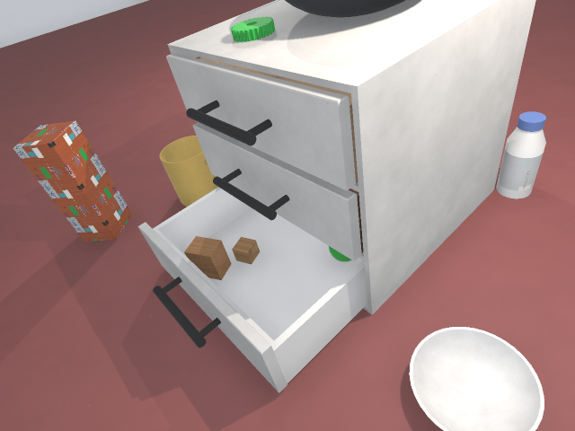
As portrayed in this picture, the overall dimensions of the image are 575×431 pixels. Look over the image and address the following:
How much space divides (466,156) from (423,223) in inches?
3.80

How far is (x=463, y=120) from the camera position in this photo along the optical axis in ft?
1.31

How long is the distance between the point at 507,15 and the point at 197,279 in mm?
423

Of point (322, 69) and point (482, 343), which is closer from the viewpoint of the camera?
point (322, 69)

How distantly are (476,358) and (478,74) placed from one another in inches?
11.45

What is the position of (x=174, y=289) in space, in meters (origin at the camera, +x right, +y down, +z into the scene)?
(-0.163, 0.107, 0.538)

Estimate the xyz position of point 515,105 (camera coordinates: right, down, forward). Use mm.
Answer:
(450, -217, 736)

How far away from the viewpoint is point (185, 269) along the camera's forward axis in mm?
435

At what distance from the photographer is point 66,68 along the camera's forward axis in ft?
5.34

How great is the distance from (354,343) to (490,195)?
0.32 metres

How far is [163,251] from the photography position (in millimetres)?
467

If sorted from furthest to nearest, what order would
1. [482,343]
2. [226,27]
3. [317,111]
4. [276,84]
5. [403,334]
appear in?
[226,27]
[403,334]
[482,343]
[276,84]
[317,111]

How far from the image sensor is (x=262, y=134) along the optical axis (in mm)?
379

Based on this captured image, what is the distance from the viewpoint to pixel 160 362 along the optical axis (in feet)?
1.49

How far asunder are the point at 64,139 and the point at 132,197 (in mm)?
211

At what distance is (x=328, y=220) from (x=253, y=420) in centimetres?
21.9

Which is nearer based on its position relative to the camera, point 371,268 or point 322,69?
point 322,69

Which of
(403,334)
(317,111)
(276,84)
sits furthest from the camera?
(403,334)

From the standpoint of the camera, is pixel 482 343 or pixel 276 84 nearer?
pixel 276 84

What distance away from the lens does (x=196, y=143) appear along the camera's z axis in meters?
0.69

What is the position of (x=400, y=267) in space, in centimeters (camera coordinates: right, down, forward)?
(13.5, 6.2, 44.6)

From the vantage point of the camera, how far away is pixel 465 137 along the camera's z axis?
1.388 ft

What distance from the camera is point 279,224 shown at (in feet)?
1.92
